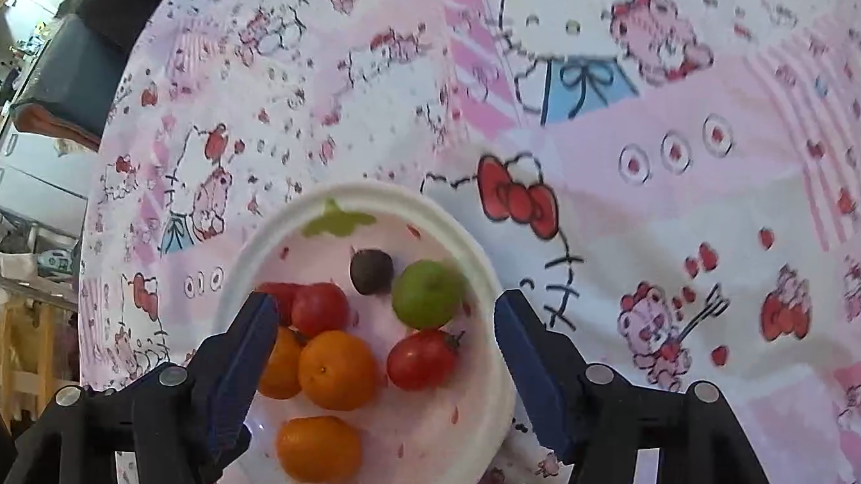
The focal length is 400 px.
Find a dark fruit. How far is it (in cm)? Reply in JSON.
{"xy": [371, 268], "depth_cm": 20.6}
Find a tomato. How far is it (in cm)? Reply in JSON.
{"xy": [425, 358], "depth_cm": 16.9}
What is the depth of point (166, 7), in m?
0.438
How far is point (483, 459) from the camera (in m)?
0.134
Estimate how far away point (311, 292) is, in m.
0.209
